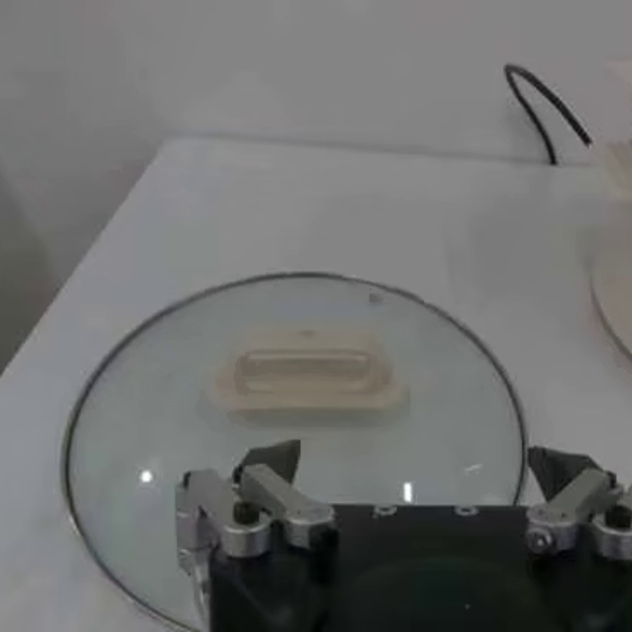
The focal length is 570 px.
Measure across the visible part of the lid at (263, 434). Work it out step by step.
Physical span ≈ 28.4 cm
Opposite edges: (71, 510), (485, 347)
Span in the image = √((485 − 71)² + (510 − 347)²) = 445 px
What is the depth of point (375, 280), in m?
0.481
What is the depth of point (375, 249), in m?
0.516
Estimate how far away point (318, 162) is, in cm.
62.9
